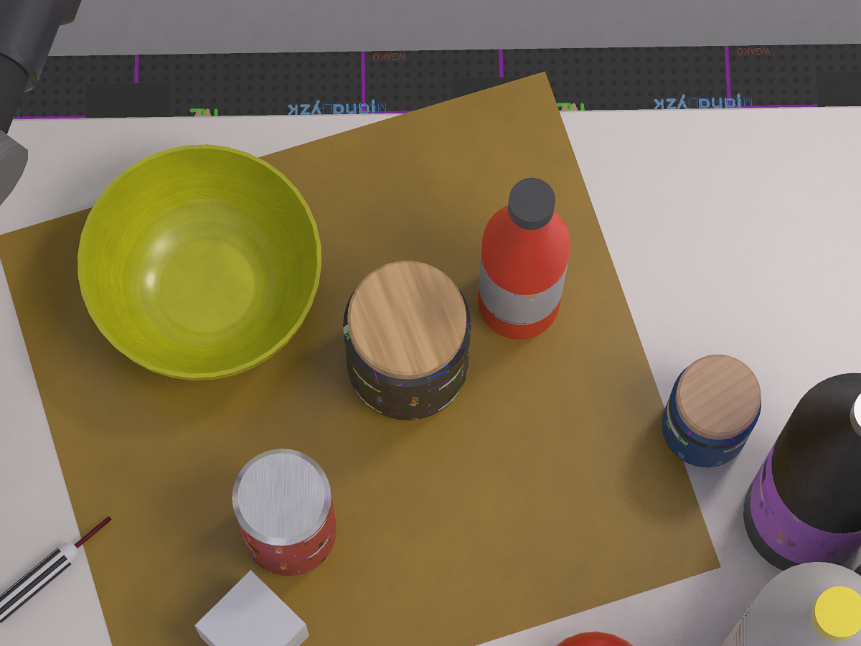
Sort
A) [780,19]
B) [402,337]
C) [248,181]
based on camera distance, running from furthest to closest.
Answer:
[780,19] > [248,181] > [402,337]

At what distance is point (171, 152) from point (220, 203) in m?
0.064

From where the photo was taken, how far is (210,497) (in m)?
1.858

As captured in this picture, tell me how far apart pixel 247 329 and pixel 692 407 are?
0.333 metres

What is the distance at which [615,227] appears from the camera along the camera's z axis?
1914mm

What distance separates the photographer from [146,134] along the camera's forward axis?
6.340 ft

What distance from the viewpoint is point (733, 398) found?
1.780 m

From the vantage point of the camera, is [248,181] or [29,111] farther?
[29,111]

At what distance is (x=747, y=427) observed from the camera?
1787mm

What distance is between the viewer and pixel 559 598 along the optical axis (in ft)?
6.033

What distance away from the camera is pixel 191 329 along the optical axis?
1.887m

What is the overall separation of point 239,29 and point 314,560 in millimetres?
878

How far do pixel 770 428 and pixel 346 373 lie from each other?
30.8 cm

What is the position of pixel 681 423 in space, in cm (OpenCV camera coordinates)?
(17.3, 6.9, 179.4)

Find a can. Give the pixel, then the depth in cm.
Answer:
[285, 512], 173.1 cm

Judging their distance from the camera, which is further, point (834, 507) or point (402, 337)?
point (402, 337)

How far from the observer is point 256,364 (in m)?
1.821

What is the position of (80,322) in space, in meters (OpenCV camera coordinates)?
(-0.255, 0.000, 1.892)
